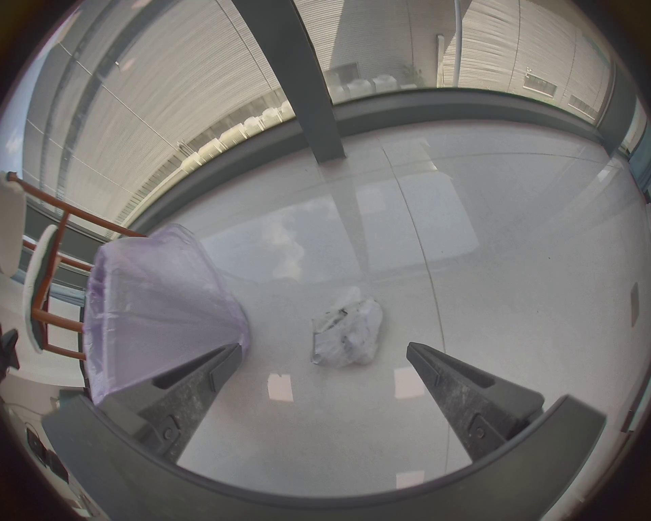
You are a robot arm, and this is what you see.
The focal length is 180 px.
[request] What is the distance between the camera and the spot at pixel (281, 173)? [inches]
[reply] The depth is 16 in.
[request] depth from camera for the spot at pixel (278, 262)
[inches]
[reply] 13 in from the camera.
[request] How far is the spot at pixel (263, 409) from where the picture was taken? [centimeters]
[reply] Depth: 25 cm.
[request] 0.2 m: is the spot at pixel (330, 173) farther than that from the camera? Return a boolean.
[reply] true
